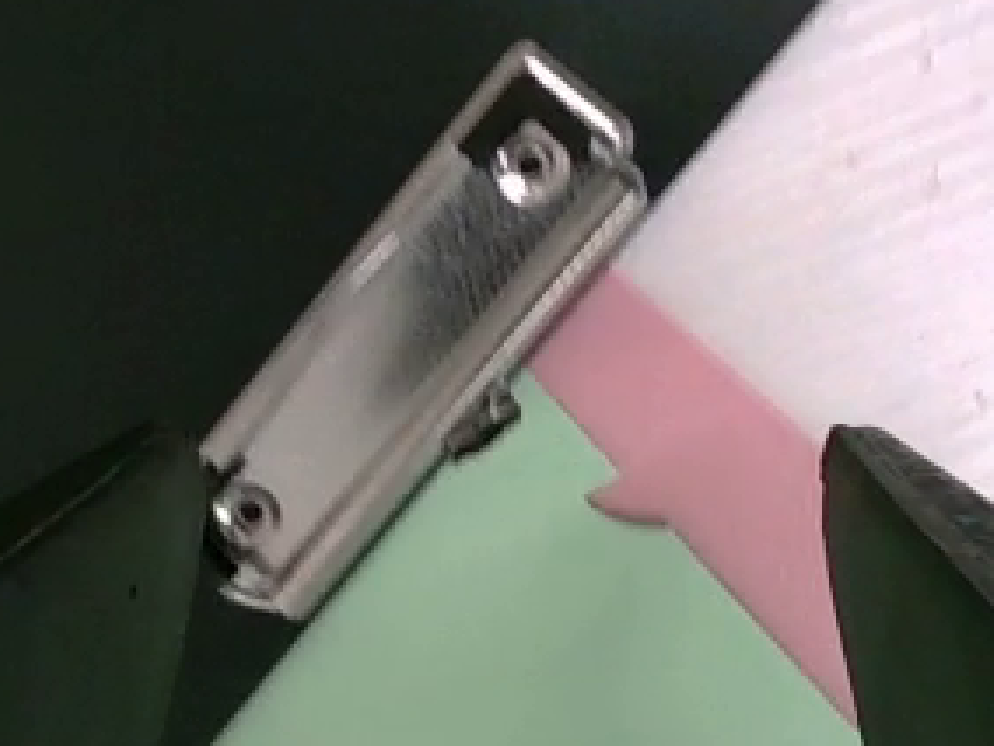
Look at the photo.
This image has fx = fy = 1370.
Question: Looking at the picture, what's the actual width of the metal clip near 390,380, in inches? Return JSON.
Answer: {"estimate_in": 1.3}

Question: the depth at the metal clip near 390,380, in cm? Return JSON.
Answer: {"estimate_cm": 20.5}

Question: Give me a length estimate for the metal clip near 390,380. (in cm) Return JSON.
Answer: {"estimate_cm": 9.7}

